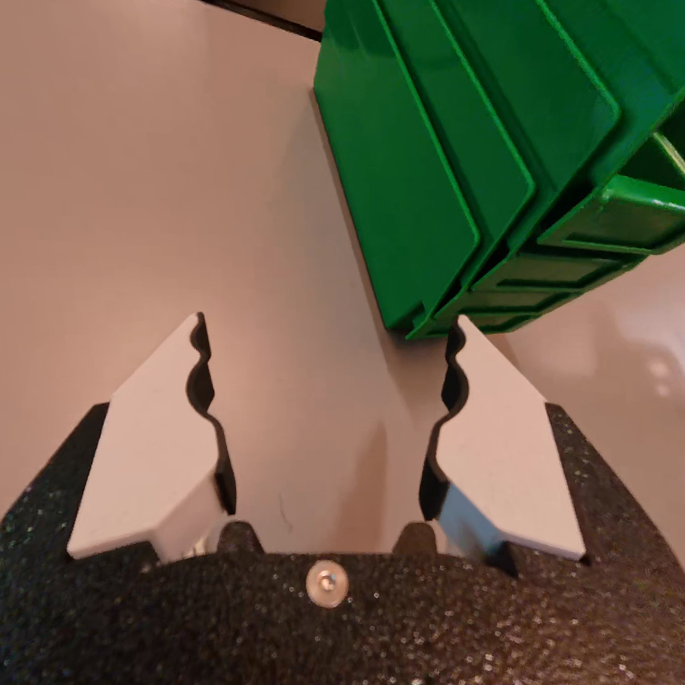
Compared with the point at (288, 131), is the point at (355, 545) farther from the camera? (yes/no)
no
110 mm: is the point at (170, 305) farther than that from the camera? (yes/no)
yes
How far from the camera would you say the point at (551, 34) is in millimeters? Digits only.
124
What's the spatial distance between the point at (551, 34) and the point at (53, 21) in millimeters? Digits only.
331
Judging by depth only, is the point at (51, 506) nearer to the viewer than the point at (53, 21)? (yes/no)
yes
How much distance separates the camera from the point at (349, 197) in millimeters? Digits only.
275
